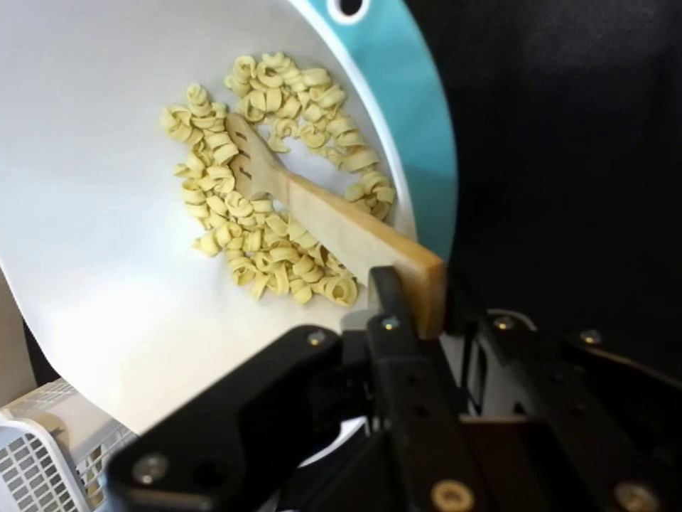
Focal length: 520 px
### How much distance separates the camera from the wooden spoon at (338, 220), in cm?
22.0 centimetres.

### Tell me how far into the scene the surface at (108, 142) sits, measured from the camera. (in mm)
365 millimetres.

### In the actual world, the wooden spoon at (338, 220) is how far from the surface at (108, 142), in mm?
229 millimetres.

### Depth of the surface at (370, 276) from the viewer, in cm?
16.4 centimetres.

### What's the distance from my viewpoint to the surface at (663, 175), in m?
0.288 metres.

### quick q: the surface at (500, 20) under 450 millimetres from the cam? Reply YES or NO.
YES.

